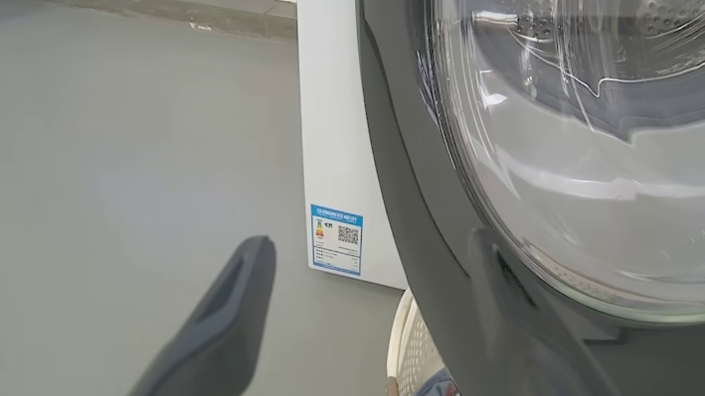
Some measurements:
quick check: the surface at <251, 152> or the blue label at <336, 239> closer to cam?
Pretty sure it's the blue label at <336, 239>.
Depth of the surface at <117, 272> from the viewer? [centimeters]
It's about 63.9cm away.
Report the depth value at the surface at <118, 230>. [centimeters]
69.0cm or so.
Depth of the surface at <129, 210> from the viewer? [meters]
0.720m or so.
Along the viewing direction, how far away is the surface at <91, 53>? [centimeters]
I'd say 107.0cm.
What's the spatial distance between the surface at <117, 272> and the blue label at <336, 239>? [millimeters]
My estimate is 281mm.
